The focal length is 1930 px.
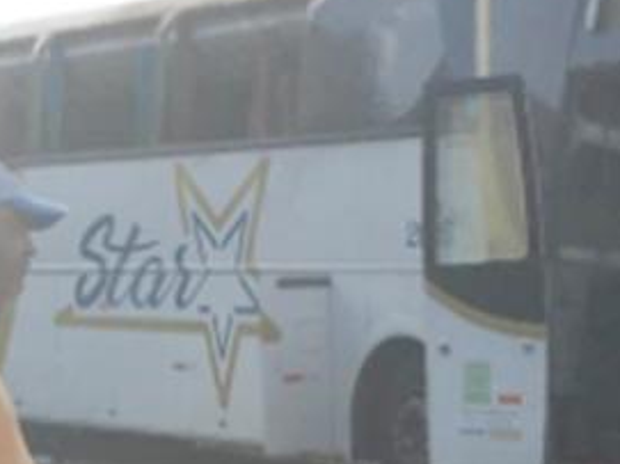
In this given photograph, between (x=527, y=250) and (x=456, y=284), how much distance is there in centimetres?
59

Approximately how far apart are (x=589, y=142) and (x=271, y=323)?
112 inches

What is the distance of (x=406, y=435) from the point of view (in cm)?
1207

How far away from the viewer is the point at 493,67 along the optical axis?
37.0 ft

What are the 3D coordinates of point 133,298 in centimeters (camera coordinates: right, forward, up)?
(-131, 1447, -49)

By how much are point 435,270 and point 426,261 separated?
0.10m

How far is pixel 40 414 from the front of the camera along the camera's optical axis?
1575 cm

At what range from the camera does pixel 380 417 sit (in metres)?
12.4

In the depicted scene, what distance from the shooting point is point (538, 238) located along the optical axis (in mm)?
10874

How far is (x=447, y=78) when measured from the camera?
1156cm

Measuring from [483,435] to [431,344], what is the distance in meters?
0.72

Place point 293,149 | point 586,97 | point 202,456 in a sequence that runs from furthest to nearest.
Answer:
point 202,456 > point 293,149 > point 586,97

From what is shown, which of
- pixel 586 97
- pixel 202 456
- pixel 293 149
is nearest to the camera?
pixel 586 97

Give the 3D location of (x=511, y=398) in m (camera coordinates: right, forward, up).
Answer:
(1.14, 10.88, -0.95)

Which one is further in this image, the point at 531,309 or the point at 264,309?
the point at 264,309

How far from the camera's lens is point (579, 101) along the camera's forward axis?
10.8m

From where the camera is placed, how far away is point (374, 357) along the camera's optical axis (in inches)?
486

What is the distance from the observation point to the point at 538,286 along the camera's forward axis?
1089cm

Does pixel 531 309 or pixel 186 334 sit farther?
pixel 186 334

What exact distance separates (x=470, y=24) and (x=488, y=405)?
2.30 meters

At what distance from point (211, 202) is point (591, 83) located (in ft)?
12.4

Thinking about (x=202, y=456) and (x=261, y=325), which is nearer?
(x=261, y=325)

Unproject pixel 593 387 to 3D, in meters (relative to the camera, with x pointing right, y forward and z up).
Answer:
(1.63, 11.04, -0.90)
